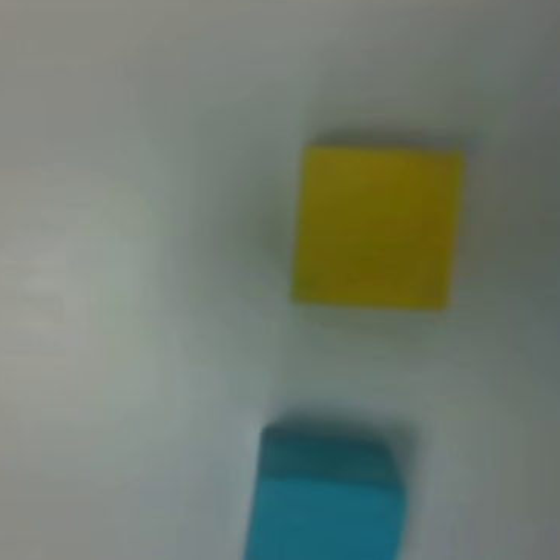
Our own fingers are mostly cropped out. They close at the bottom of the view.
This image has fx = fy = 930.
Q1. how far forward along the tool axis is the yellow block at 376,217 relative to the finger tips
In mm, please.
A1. Around 122 millimetres.

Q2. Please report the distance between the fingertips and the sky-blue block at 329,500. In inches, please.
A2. Around 4.9 inches.

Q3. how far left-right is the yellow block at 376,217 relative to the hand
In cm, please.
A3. Right: 2.3 centimetres.

